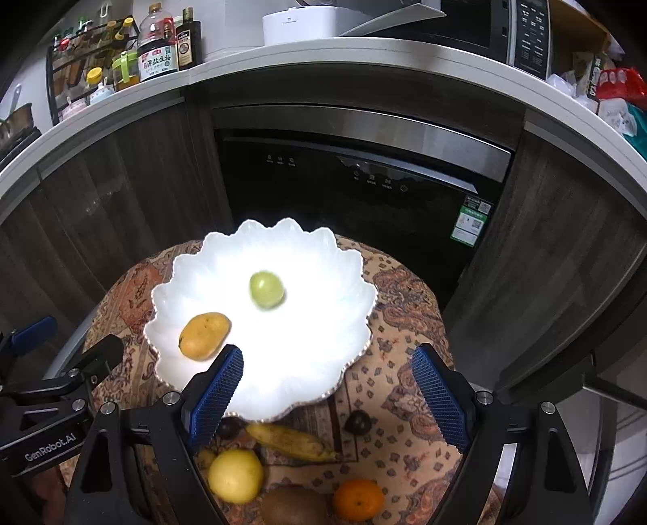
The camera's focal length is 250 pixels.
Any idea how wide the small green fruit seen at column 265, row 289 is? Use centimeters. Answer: 4.4 cm
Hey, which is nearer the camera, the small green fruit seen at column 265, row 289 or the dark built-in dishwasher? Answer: the small green fruit
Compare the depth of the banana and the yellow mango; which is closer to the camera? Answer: the banana
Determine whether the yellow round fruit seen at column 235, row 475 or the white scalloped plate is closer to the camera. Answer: the yellow round fruit
